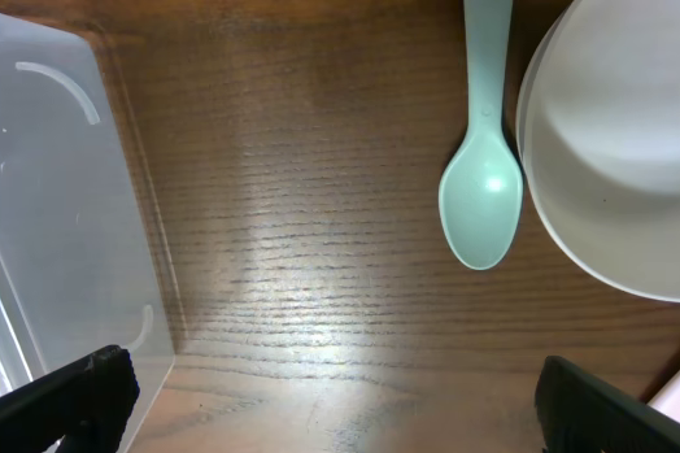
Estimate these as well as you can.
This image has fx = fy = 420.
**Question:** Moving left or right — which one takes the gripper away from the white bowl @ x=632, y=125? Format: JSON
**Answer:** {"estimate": "left"}

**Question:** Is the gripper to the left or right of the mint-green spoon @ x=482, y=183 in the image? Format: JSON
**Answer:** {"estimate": "left"}

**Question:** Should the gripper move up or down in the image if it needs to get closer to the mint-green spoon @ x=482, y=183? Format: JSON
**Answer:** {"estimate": "up"}

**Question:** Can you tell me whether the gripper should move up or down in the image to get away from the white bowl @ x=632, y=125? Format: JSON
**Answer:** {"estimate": "down"}

